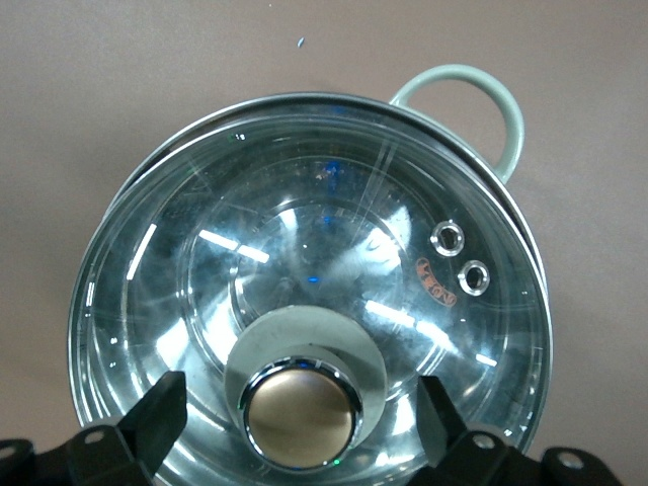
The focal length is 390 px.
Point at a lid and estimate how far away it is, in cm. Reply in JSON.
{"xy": [311, 203], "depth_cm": 24.8}
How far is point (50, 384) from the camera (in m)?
0.35
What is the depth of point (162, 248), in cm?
21.7
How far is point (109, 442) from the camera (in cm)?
10.2
